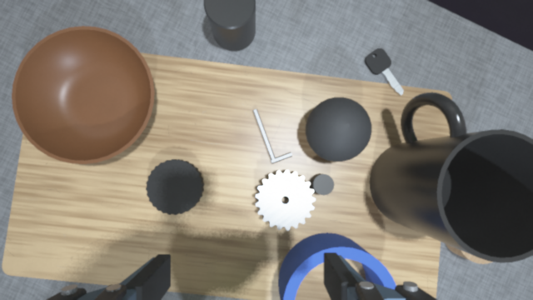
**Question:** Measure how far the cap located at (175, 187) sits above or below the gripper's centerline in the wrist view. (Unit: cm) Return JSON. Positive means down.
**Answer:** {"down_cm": -2.5}

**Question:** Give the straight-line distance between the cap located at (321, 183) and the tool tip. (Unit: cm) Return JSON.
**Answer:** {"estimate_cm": 14.2}

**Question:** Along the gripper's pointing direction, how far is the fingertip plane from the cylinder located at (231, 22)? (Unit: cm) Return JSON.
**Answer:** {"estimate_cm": 9.6}

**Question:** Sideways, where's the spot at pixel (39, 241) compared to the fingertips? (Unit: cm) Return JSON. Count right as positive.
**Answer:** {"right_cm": -20.1}

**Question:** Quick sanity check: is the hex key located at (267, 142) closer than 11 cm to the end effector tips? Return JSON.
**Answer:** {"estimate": false}

